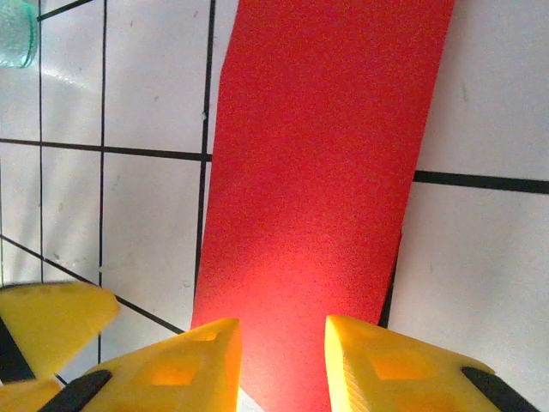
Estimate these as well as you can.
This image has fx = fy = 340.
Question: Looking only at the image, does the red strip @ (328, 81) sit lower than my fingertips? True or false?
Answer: False.

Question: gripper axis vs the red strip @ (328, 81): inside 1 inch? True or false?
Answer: False.

